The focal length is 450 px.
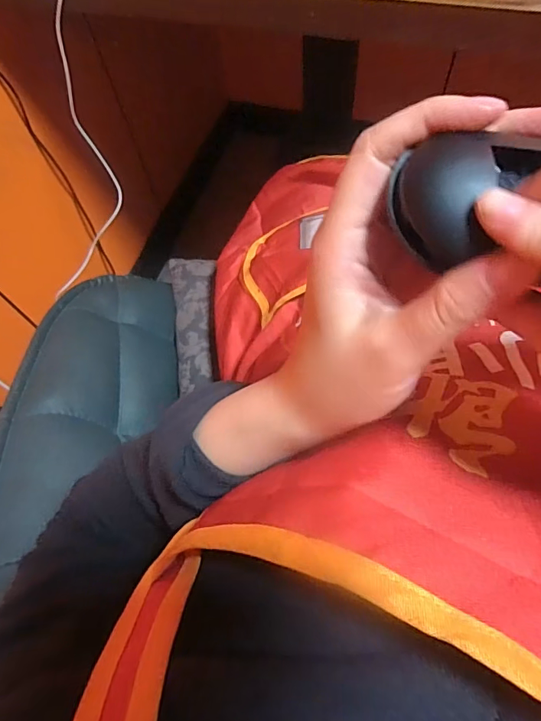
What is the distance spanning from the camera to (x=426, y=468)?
173mm

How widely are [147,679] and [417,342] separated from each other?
0.130 metres

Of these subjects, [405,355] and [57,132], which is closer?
[405,355]

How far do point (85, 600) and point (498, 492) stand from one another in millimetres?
192

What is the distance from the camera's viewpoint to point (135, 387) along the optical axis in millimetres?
452

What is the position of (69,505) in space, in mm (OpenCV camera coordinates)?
(-127, 89, 296)

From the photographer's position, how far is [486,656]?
0.120m

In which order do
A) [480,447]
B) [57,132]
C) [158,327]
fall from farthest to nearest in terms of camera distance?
[57,132] → [158,327] → [480,447]

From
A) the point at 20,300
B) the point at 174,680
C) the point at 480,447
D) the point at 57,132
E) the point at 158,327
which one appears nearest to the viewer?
the point at 174,680

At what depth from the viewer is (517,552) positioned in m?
0.150

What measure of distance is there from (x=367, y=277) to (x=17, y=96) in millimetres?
664

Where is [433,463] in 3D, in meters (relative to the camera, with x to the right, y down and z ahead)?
(0.061, 0.037, 0.176)

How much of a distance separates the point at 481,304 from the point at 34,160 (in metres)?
0.731

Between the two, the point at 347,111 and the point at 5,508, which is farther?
the point at 347,111

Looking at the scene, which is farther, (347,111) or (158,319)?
(347,111)

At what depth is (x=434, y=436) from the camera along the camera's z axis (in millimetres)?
186

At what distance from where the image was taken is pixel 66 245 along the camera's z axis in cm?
74.9

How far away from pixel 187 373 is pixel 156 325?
2.74 inches

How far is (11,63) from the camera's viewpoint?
0.539m

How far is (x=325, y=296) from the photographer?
15.7cm

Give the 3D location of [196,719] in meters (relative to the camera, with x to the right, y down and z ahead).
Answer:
(-0.020, 0.097, 0.137)

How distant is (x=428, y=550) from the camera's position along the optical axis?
146 millimetres

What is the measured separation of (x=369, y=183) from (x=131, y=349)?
14.71 inches
